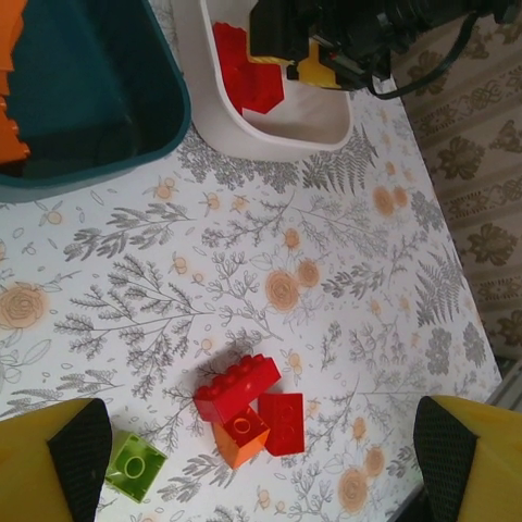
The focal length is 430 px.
If the green brick at (x=134, y=468) were pushed to the left in the image, would it end up nearer the photo's centre? -> no
Which side of the image, left or right, is nearer to the green brick at (x=134, y=468)? -> left
